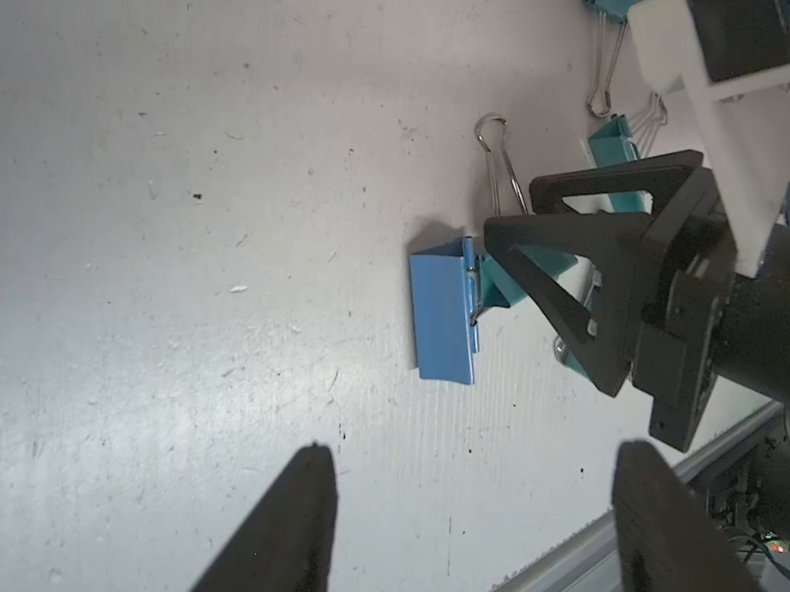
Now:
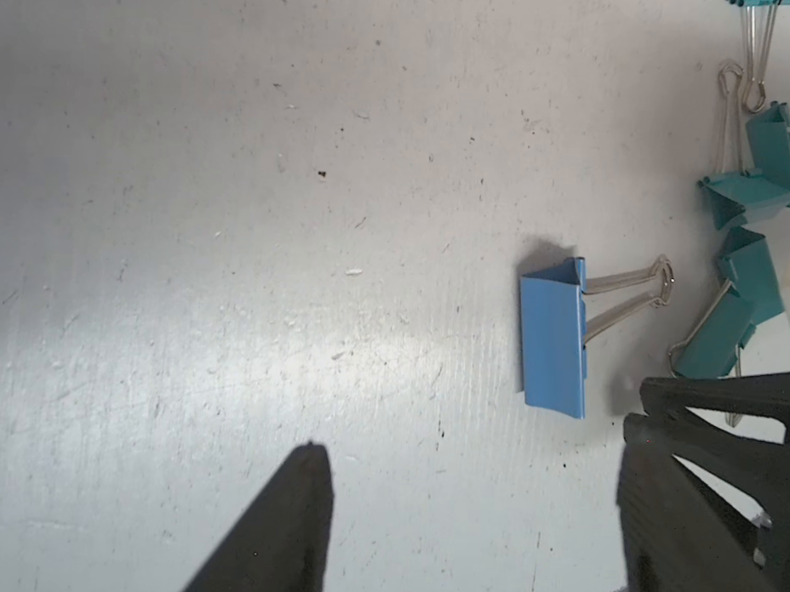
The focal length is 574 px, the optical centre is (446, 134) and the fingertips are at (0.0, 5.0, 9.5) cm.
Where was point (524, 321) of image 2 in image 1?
[415, 302]
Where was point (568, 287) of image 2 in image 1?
[455, 261]
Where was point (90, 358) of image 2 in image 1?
out of view
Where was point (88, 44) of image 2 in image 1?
out of view
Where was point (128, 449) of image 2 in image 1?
[6, 491]
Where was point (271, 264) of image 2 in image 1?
[150, 290]
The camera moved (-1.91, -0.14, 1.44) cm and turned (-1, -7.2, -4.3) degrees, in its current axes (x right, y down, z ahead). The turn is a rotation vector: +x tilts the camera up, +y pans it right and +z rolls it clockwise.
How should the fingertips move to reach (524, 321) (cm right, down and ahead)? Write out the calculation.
In image 1: (415, 302)
Lens distortion: small
Without the rotation = (415, 302) rotated by (1, 7.2, 4.3) degrees = (475, 291)
Shift in x = 475 - 524 = -49 px
Pixels from centre = 475 - 446 = 29 px
Depth = (focal length * move right - pixels from centre * move ahead) / shift = (574 * (-1.91) - 29 * 1.44) / (-49) = (-1096.34 - 41.76) / (-49) = -1138.1 / (-49) = 23.2 cm
Right of the camera ≈ 3.1 cm
Down from the camera ≈ 7.1 cm
From the fingertips = (right, down, depth) - fingertips = (3.1, 7.1, 23.2) - (0.0, 5.0, 9.5) = (3.1, 2.1, 13.7) cm
Is that point where the fingertips would close? no
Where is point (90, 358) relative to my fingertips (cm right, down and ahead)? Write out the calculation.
In image 1: out of view, so can't triangulate
Depth ≈ 14.9 cm
Right of the camera ≈ -9.3 cm
Down from the camera ≈ 5.5 cm
From the fingertips = (right, down, depth) - fingertips = (-9.3, 5.5, 14.9) - (0.0, 5.0, 9.5) = (-9.3, 0.5, 5.4) cm
Is that point where the fingertips would close? no
